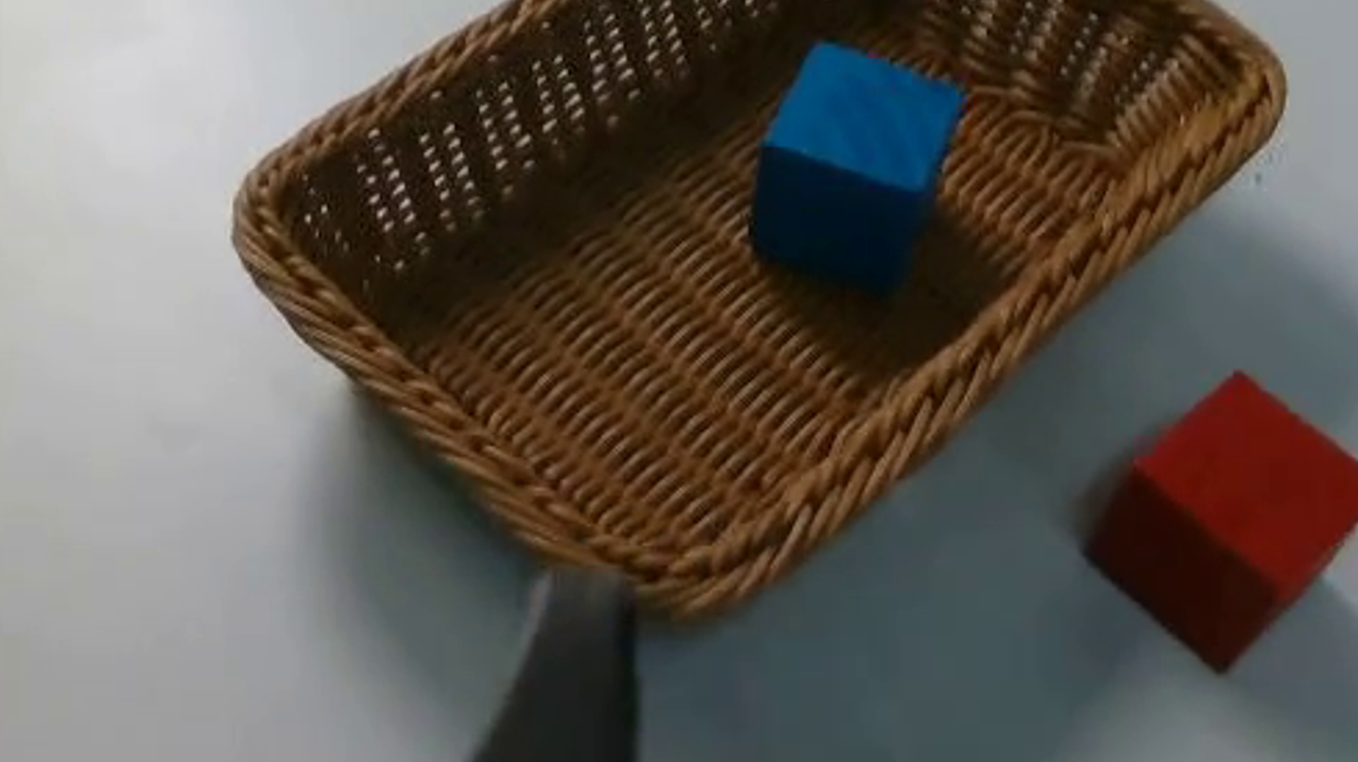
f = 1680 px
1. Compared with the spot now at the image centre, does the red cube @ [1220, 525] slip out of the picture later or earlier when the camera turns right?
later
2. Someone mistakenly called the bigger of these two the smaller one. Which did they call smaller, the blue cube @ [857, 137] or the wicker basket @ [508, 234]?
the wicker basket
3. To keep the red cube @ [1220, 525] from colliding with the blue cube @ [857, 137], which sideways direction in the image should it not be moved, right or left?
left
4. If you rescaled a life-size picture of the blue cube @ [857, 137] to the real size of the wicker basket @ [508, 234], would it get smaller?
no
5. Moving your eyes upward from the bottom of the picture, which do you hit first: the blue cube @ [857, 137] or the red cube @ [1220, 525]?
the red cube
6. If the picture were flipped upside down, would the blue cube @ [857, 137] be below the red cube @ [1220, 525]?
yes
